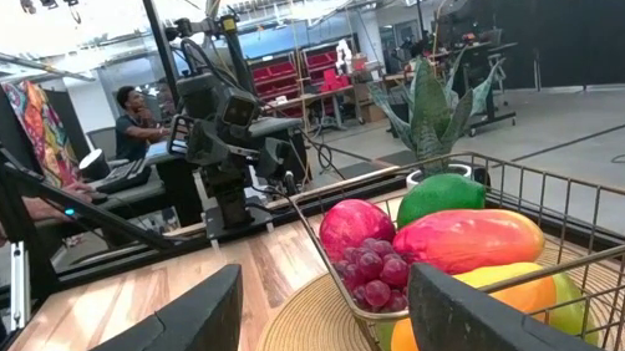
The green pear at (567, 315) is positioned to the gripper's right.
The depth of the green pear at (567, 315) is 29.5 centimetres.
Relative to where the jaws point in the wrist view, the green pear at (567, 315) is 11.9 centimetres down.
